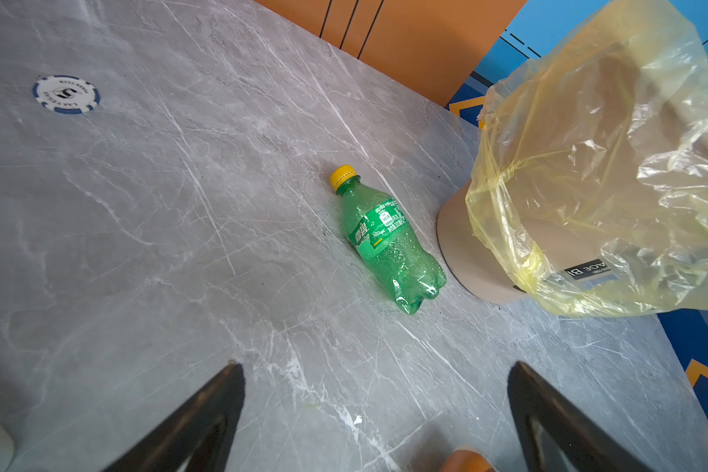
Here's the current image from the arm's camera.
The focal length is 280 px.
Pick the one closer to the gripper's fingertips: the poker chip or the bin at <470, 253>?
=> the bin
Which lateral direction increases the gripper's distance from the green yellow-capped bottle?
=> left
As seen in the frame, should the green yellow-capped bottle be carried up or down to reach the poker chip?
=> up
